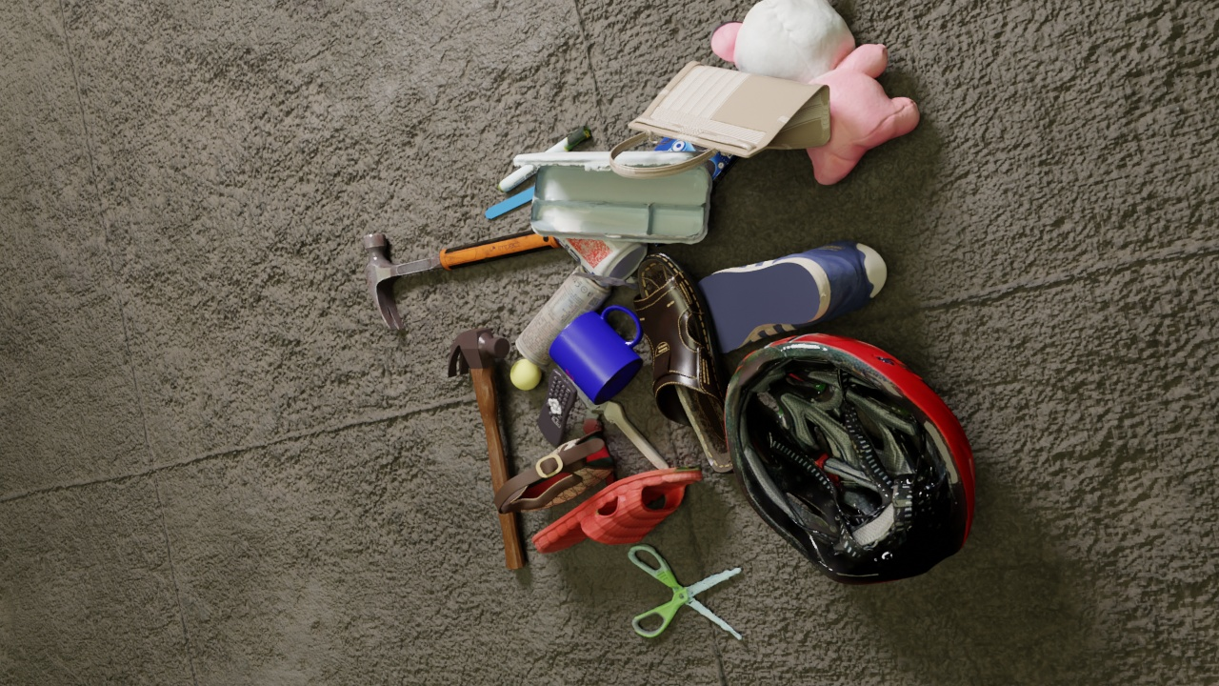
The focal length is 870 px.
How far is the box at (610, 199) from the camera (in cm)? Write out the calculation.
Edge pixels: (531, 203), (709, 203)
Physical span across the view ~ 19.3 cm
Apparent span = 709 - 531 = 178 px
Depth = focal length * physical span / apparent span = 870 * 19.3 / 178 = 94.3 cm
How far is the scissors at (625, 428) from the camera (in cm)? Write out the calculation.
Edge pixels: (572, 382), (668, 470)
Physical span across the view ~ 16.3 cm
Apparent span = sqrt((668 - 572)**2 + (470 - 382)**2) = 130 px
Depth = focal length * physical span / apparent span = 870 * 16.3 / 130 = 109.1 cm
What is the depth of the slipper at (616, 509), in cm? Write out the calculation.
Edge pixels: (548, 552), (677, 468)
Physical span across the view ~ 18.5 cm
Apparent span = sqrt((677 - 548)**2 + (552 - 468)**2) = 154 px
Depth = focal length * physical span / apparent span = 870 * 18.5 / 154 = 104.5 cm
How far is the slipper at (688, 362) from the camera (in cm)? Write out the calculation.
Edge pixels: (667, 255), (715, 470)
Physical span across the view ~ 24.9 cm
Apparent span = sqrt((715 - 667)**2 + (470 - 255)**2) = 220 px
Depth = focal length * physical span / apparent span = 870 * 24.9 / 220 = 98.5 cm
